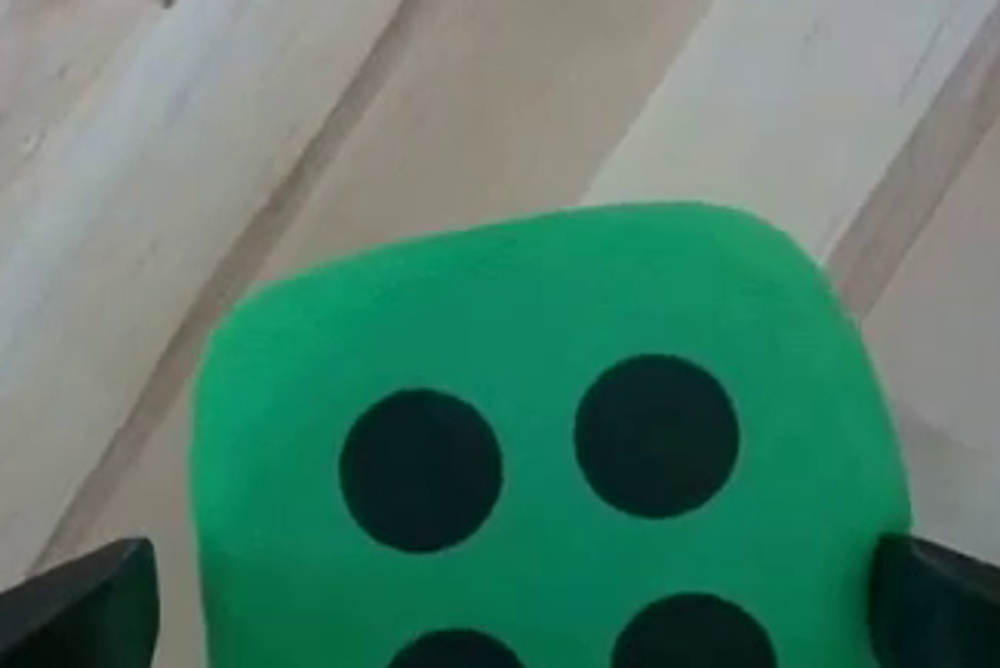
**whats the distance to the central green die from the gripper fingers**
I'd put it at 1.2 centimetres.

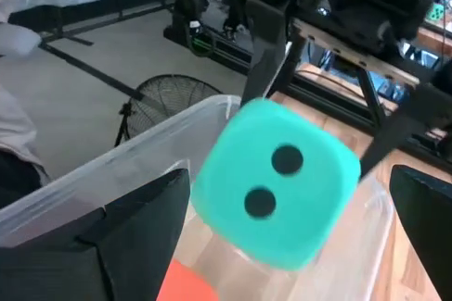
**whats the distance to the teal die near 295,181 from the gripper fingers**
I'd put it at 5.0 centimetres.

